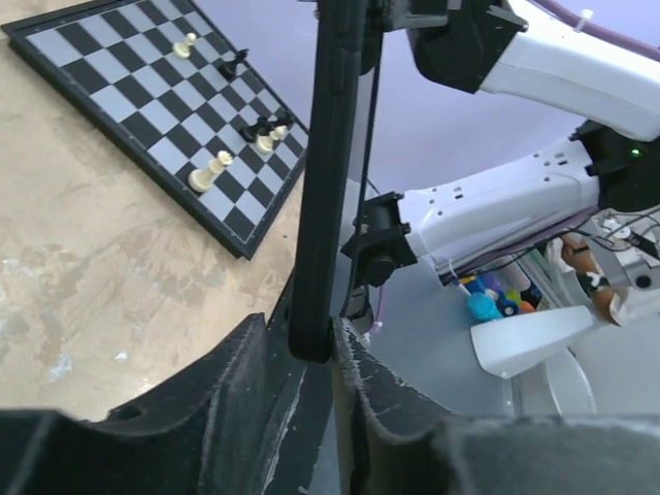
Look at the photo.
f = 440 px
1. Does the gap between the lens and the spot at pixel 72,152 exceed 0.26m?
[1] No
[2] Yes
2
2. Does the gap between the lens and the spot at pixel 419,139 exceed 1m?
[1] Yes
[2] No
2
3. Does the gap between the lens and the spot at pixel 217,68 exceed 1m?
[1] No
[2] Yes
1
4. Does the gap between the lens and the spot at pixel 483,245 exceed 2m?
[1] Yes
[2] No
2
